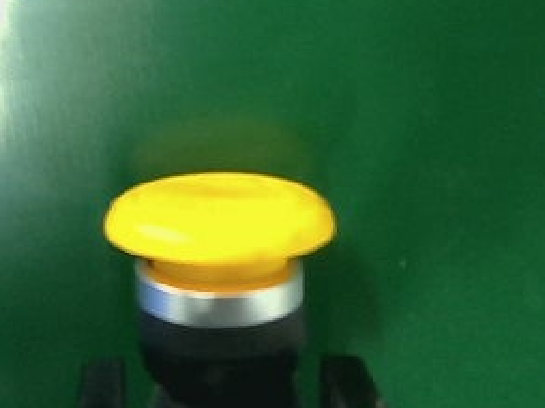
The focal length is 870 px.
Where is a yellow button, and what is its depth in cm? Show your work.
Position in the image: (212, 229)
Edges: (105, 231), (334, 231)
Size in pixels = 334 − 105 = 229 px
Physical size ≈ 3.9 cm
Depth = focal length × physical size ÷ size in pixels = 870 × 3.9 ÷ 229 = 14.8 cm
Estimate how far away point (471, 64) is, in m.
0.156
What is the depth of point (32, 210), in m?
0.169
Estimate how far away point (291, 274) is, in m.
0.144
